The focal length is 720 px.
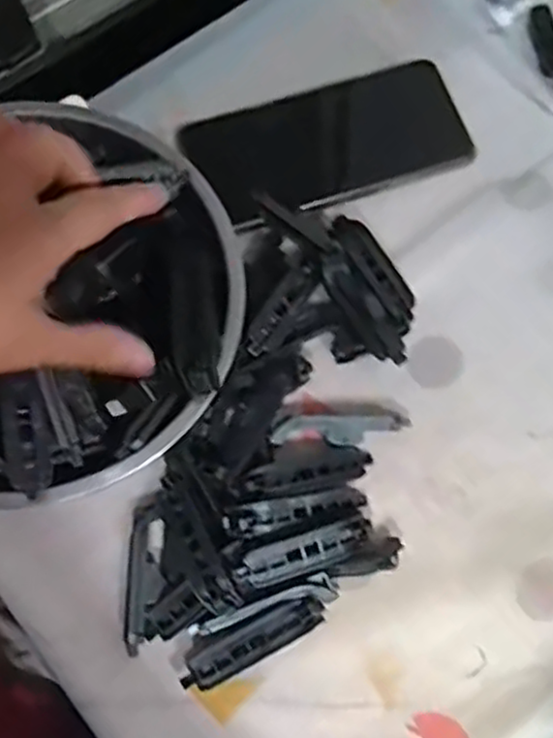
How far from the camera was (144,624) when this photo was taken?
354mm

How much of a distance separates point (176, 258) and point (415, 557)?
0.637ft

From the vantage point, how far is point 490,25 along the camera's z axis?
483 mm

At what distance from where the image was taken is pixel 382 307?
391 mm

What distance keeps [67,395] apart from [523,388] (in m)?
0.24

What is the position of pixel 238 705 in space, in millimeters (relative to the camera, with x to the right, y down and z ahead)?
(-19, 167, 344)

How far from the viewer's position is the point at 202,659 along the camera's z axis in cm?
34.2

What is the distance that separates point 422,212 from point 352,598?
231 mm

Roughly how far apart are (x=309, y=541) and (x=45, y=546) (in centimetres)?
13.9

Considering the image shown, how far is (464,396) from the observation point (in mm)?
404

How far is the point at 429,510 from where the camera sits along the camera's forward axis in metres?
0.38

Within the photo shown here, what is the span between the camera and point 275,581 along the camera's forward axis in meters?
0.34

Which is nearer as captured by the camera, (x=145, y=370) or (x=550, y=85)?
(x=145, y=370)

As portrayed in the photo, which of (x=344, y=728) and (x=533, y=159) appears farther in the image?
(x=533, y=159)

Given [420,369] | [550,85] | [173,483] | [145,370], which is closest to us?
[145,370]

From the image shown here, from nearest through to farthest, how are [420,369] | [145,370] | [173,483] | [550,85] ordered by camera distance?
[145,370] → [173,483] → [420,369] → [550,85]

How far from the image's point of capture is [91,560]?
0.38 meters

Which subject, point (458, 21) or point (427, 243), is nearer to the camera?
point (427, 243)

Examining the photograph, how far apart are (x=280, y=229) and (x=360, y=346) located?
0.297ft

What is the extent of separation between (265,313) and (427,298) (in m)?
0.10

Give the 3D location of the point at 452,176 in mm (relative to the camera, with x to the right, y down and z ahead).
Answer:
(107, -115, 445)

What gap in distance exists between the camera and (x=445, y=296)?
42.3 centimetres

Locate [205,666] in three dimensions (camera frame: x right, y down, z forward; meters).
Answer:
(-0.035, 0.145, 0.341)
